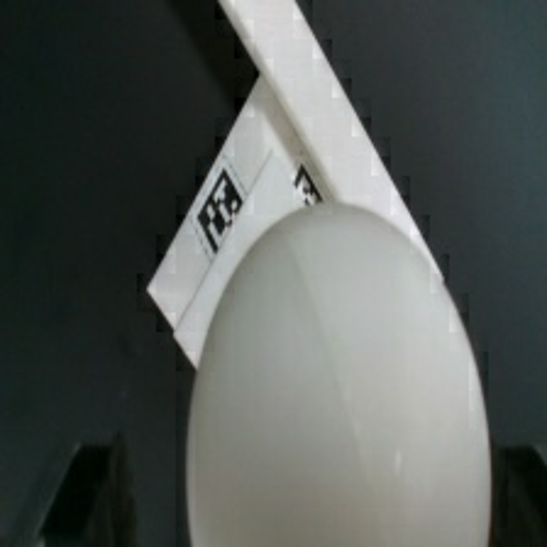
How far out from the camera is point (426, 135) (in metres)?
0.21

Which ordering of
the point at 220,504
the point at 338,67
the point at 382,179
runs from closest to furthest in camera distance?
the point at 220,504, the point at 382,179, the point at 338,67

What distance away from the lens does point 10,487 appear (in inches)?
8.18

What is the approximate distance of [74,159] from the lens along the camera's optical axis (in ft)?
0.64

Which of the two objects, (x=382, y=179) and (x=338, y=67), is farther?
(x=338, y=67)

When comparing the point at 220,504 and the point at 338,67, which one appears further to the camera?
the point at 338,67

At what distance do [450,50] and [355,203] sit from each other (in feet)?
0.27

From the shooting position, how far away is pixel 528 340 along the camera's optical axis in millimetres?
233

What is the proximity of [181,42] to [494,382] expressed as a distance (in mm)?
210

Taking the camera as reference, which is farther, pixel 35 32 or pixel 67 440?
pixel 67 440

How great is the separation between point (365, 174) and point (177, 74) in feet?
0.32

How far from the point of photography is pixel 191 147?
201 millimetres

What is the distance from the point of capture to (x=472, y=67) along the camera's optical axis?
0.700 ft

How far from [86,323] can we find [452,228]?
20.3 cm

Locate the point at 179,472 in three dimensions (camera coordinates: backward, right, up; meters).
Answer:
(-0.218, -0.055, -0.065)

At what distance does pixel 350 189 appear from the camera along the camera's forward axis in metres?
0.18

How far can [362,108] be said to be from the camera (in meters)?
0.21

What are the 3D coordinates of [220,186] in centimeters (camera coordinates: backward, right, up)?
(-19.2, -2.8, 2.3)

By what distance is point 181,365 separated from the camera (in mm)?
212

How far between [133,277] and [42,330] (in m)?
0.05

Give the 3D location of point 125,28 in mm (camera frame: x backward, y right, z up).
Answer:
(-192, -75, 67)

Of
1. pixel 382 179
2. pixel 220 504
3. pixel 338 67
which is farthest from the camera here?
pixel 338 67

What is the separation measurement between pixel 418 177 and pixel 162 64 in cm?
14.2
